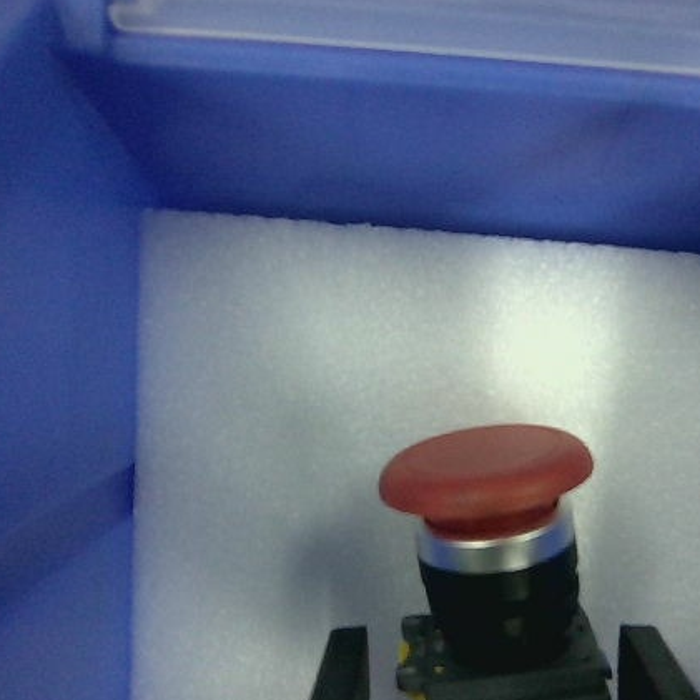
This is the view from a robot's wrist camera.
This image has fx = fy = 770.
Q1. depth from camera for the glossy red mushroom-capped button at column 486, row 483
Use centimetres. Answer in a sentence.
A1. In camera coordinates, the glossy red mushroom-capped button at column 486, row 483 has a depth of 13.2 cm.

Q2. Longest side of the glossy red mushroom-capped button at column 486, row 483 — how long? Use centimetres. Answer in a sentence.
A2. The real-world length of the glossy red mushroom-capped button at column 486, row 483 comes to approximately 3.8 cm.

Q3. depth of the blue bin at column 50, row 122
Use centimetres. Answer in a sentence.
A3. Measured from the camera, the blue bin at column 50, row 122 is 11.5 cm away.

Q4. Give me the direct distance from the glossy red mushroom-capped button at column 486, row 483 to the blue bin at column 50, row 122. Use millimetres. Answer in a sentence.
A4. The distance separating the glossy red mushroom-capped button at column 486, row 483 and the blue bin at column 50, row 122 is roughly 88 mm.

